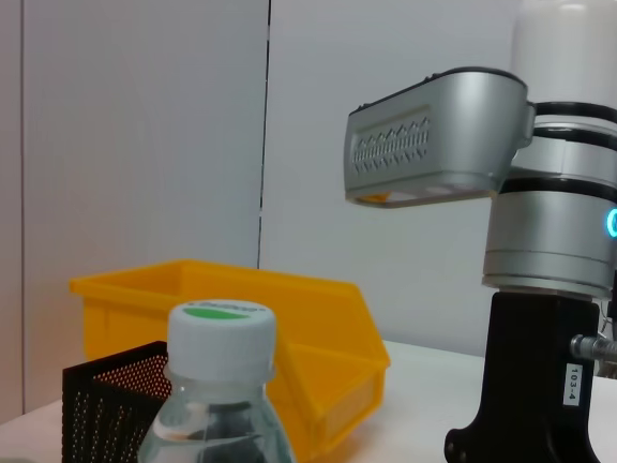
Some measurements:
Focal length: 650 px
> Checking: how far is the point at x=195, y=427 from my camera right now? Measure in centimetres.
18.9 centimeters.
> Checking: how far is the point at x=372, y=411 from my camera right now? Measure in centimetres.
51.7 centimeters.
> Checking: how far is the point at x=174, y=384 from my camera right now? Measure in centimetres.
19.4 centimeters.
